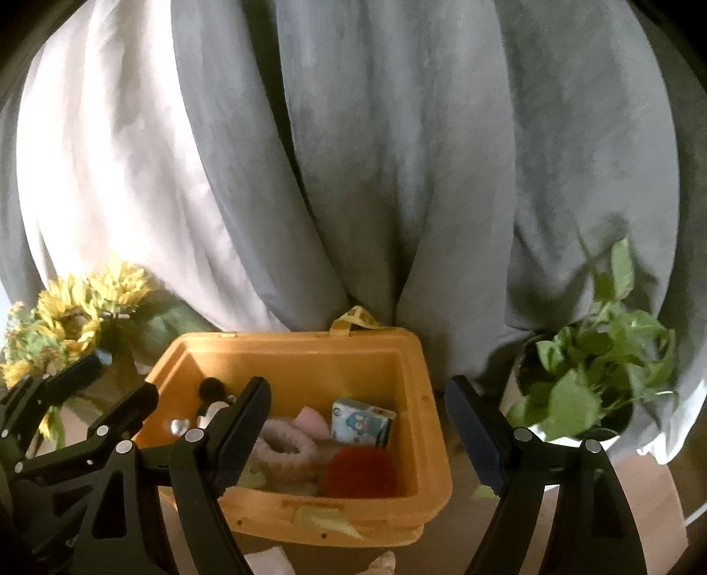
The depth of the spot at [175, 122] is 0.226 metres.
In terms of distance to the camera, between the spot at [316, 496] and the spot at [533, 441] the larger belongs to the spot at [316, 496].
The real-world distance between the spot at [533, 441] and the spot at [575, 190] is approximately 0.236 metres.
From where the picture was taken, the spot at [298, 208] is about 0.218 metres away.
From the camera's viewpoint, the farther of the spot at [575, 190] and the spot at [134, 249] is the spot at [134, 249].
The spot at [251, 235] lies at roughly 0.241 metres from the camera.
